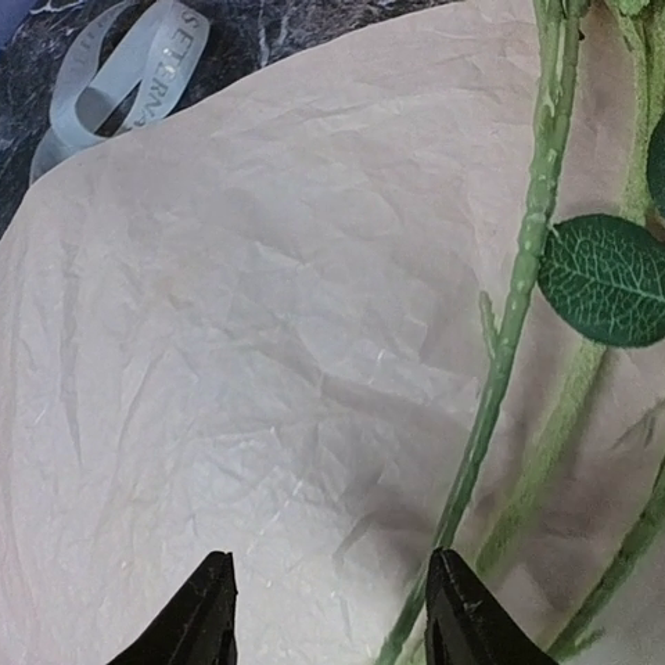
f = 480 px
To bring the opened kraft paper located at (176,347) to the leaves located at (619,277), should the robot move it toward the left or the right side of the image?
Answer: right
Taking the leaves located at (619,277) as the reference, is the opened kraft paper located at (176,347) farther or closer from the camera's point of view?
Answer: farther
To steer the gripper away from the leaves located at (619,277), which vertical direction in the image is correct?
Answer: down
